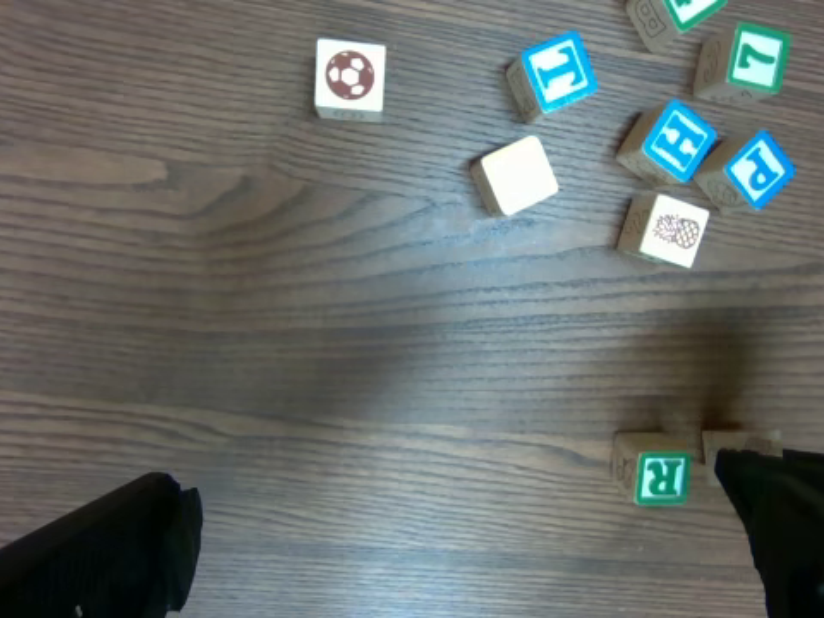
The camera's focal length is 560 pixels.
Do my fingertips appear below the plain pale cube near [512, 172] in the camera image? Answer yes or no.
yes

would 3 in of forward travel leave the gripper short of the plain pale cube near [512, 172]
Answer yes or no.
yes

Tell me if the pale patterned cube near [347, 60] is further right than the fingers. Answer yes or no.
no

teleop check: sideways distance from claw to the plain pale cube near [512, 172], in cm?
right 2.8 cm

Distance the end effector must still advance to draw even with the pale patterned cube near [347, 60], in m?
0.201 m

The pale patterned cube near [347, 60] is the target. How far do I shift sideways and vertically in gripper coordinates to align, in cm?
left 4.7 cm and up 6.3 cm

